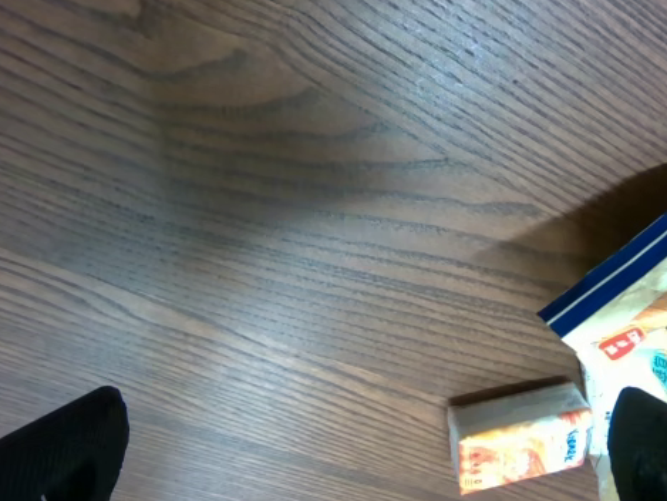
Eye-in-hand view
Is the point at <607, 27> at less than 8 cm from the camera?
(A) Yes
(B) No
B

Measure how far the point at <514, 282> and the point at <111, 406> are from each other.
(A) 19.4 cm
(B) 12.1 cm
(C) 7.5 cm
(D) 4.7 cm
A

Can you tell if the point at <276, 194> is closer to the camera than the point at <111, 406>?
(A) Yes
(B) No
B

How far is the point at <41, 236> from where the picture was taken?
(A) 20.9 cm
(B) 45.8 cm
(C) 4.4 cm
(D) 9.5 cm
A

How far does the point at <353, 47> lie from the point of view of this shot?
(A) 5.0 cm
(B) 9.5 cm
(C) 17.9 cm
(D) 33.8 cm
C

